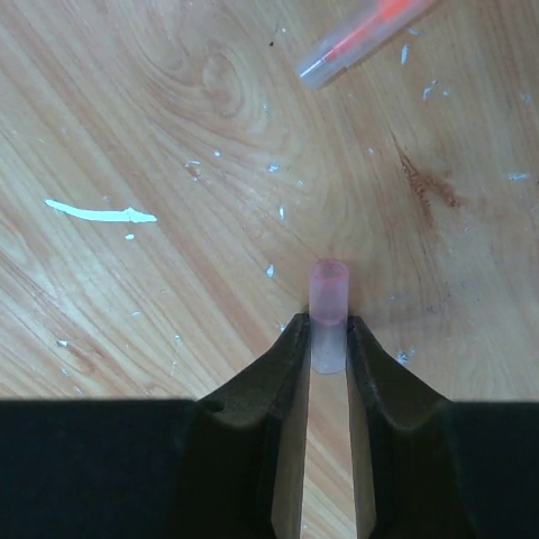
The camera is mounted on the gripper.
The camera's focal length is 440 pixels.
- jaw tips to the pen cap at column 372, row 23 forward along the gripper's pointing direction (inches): 1.1
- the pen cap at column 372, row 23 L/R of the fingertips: right
